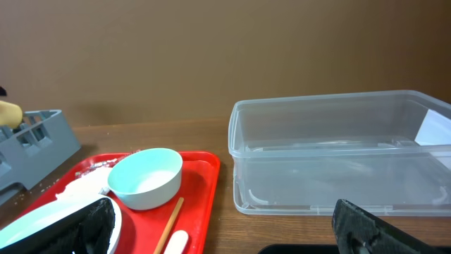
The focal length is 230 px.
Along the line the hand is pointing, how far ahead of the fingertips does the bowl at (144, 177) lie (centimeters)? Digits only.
25.7
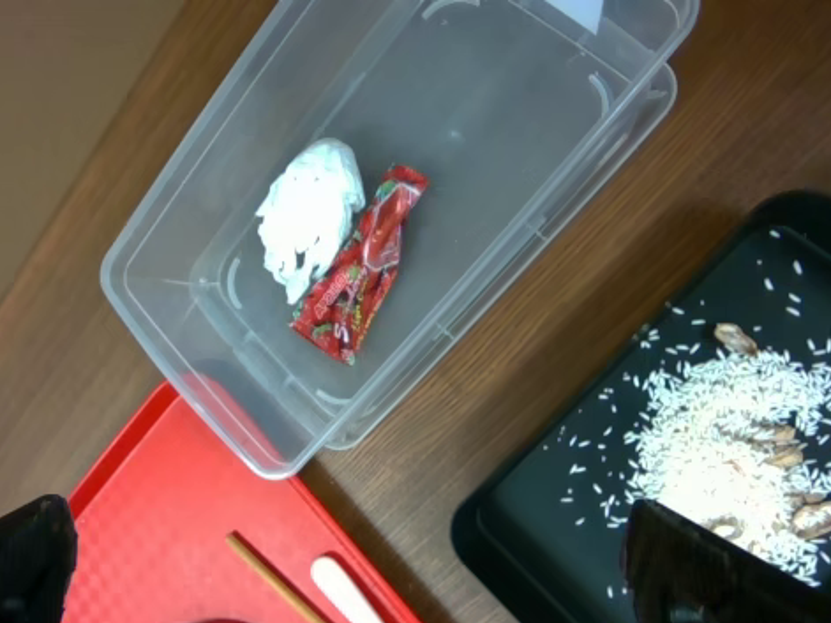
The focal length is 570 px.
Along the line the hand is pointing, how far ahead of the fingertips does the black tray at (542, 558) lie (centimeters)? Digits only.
18.9
